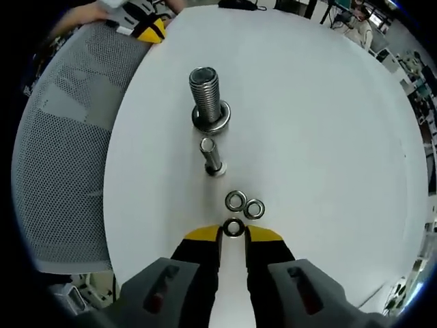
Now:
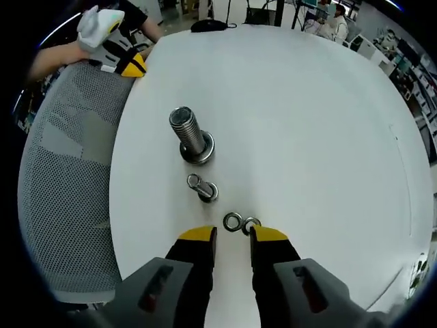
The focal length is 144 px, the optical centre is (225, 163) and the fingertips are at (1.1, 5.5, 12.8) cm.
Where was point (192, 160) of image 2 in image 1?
[204, 129]
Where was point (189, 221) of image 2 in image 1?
[191, 196]
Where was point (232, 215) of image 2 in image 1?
[236, 194]
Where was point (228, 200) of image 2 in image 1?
[234, 177]
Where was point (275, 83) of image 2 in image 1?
[298, 70]
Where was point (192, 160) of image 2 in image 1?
[204, 128]
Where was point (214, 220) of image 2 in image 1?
[217, 196]
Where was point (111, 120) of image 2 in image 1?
[119, 85]
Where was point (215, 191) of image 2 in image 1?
[223, 165]
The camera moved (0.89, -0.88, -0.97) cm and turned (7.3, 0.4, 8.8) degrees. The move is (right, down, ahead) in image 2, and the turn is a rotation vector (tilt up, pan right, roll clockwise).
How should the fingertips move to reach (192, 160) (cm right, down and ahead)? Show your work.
Match in image 1: (204, 129)
Lens distortion: small
With the camera's turn undone = (204, 129) rotated by (-7.3, -0.4, -8.8) degrees = (200, 151)
Disparity in y = 151 - 160 = -9 px, too small to triangulate
Depth ≈ 14.0 cm
Right of the camera = (x - centre x) * depth / focal length = (192 - 225) * 14.0 / 144 = -3.2 cm
Down from the camera = (y - centre y) * depth / focal length = (160 - 163) * 14.0 / 144 = -0.3 cm
Offset = (right, down, depth) - fingertips = (-3.2, -0.3, 14.0) - (1.1, 5.5, 12.8) = (-4.3, -5.8, 1.2) cm
Would closing now pinch that exact spot? no
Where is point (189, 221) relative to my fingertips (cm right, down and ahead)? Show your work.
Match in image 1: (191, 196)
Lens distortion: small
With the camera's turn undone = (191, 196) rotated by (-7.3, -0.4, -8.8) degrees = (196, 221)
Disparity in x = 196 - 189 = 7 px, too small to triangulate
Depth ≈ 13.4 cm
Right of the camera ≈ -3.7 cm
Down from the camera ≈ 5.9 cm
Offset = (right, down, depth) - fingertips = (-3.7, 5.9, 13.4) - (1.1, 5.5, 12.8) = (-4.8, 0.4, 0.6) cm
Would closing now pinch that exact spot? maybe
